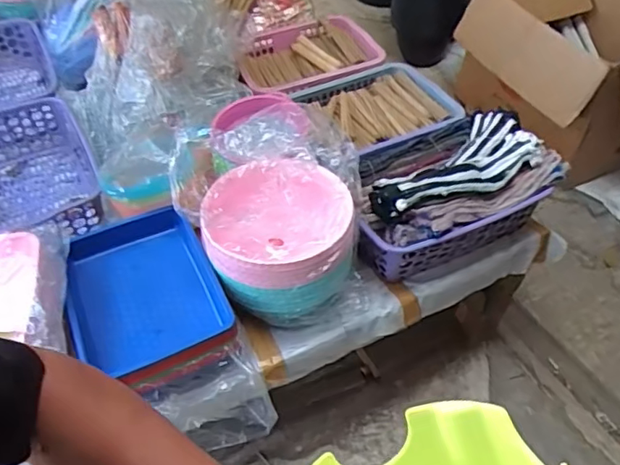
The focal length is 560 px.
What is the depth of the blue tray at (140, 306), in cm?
105.1
